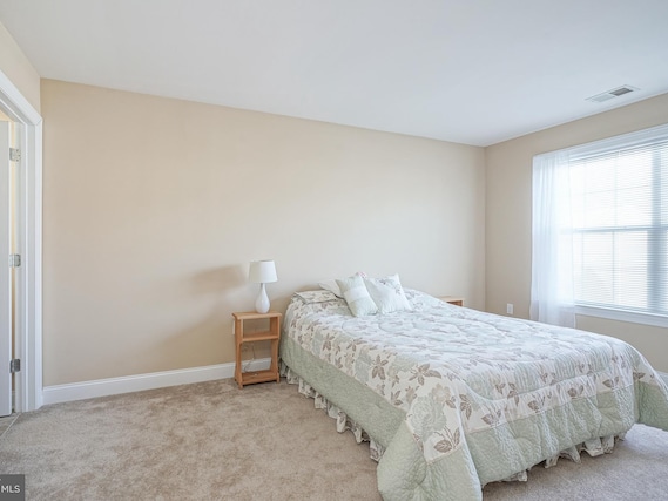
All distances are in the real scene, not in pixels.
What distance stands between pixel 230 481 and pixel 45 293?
2162 mm

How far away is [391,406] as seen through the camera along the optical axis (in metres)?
1.97

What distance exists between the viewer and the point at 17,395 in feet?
8.53

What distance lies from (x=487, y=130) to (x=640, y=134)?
1357 millimetres

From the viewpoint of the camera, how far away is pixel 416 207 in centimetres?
446

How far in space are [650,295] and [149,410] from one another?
4.41 meters

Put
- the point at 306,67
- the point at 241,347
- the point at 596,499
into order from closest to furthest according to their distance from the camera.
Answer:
1. the point at 596,499
2. the point at 306,67
3. the point at 241,347

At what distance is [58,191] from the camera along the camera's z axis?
9.25ft

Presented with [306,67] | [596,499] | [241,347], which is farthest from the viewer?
[241,347]

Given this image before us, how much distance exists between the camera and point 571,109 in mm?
3610

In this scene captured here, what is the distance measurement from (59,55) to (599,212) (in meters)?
4.91

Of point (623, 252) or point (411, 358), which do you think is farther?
point (623, 252)

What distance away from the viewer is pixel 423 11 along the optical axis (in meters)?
2.08

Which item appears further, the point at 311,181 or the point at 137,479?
the point at 311,181

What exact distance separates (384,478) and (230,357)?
2155 mm

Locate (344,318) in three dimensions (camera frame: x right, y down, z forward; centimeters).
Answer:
(9, 58, 308)

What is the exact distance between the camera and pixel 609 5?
2074 mm

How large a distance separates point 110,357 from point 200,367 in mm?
742

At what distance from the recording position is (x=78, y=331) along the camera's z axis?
287 cm

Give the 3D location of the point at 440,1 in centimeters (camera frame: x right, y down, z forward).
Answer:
(58, -137, 200)

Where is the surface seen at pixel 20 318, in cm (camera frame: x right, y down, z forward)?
(-235, 51, 260)

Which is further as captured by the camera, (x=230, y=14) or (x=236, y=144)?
(x=236, y=144)

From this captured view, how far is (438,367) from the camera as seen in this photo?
1.85m
